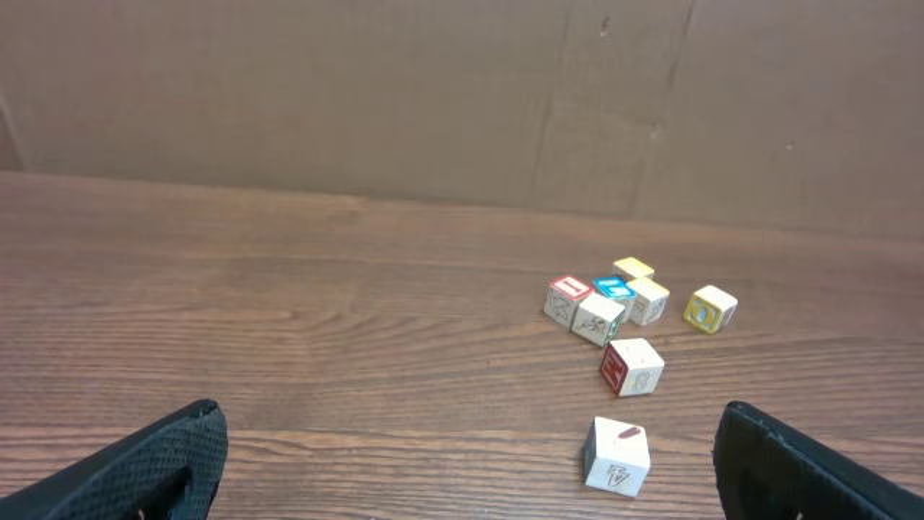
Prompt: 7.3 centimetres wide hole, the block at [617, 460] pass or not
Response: Yes

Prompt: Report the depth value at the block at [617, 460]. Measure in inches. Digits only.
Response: 10.3

